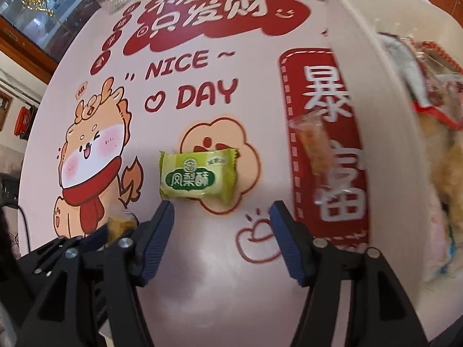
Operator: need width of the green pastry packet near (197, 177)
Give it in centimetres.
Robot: 3.9 cm
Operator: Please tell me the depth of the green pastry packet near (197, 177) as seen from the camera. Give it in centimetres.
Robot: 15.7 cm
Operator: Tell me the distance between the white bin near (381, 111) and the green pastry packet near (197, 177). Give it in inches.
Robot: 5.8 in
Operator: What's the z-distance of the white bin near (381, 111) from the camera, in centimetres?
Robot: 9.7 cm
